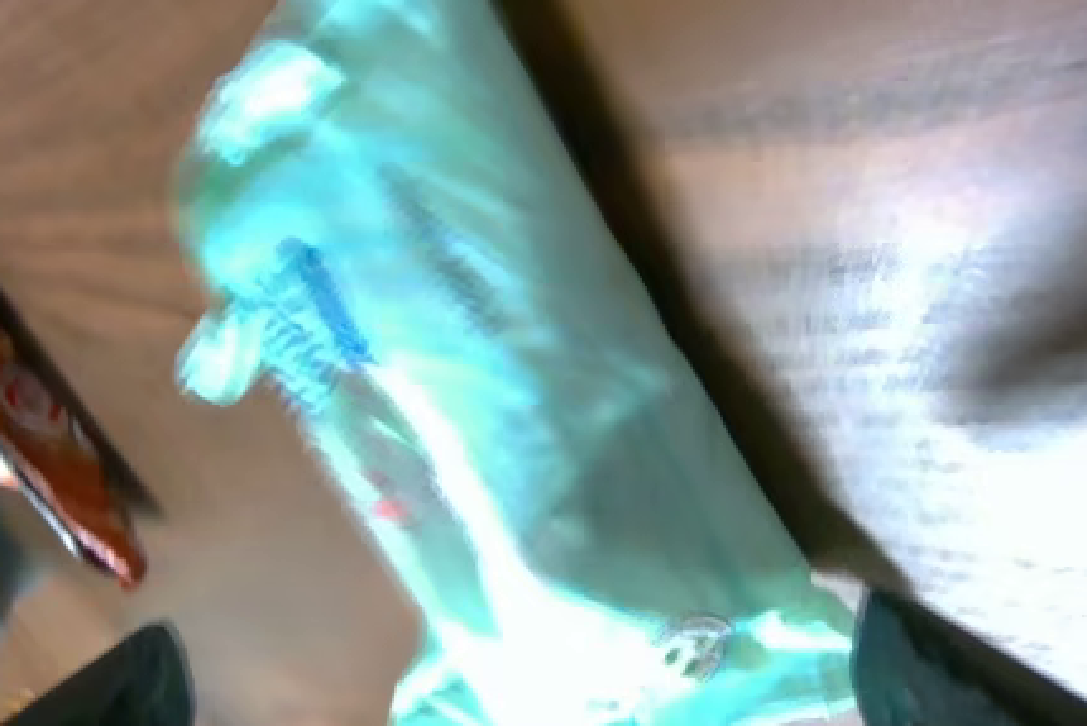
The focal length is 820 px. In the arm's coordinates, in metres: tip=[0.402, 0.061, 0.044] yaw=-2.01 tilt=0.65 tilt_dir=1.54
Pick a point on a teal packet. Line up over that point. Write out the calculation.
Teal packet: pixel (433, 299)
Where the gripper would land: (594, 543)
Gap right in the image: about -0.027 m
Gap up in the image: about 0.028 m
Image right, in the arm's axes = (cos(yaw), sin(yaw)) = (cos(-2.01), sin(-2.01)) = (-0.425, -0.905)
Image up, in the arm's axes = (-sin(yaw), cos(yaw)) = (0.905, -0.425)
Move = gap right * image right + gap up * image up = -0.027 * (-0.425, -0.905) + 0.028 * (0.905, -0.425) = (0.037, 0.013) m
New position = tip + move = (0.402, 0.061) + (0.037, 0.013) = (0.439, 0.074) m
Distance to move = sqrt(0.037^2 + 0.013^2) = 0.039 m
Lined up to begin with (within 0.02 m)? 0.039 >= 0.02, so no
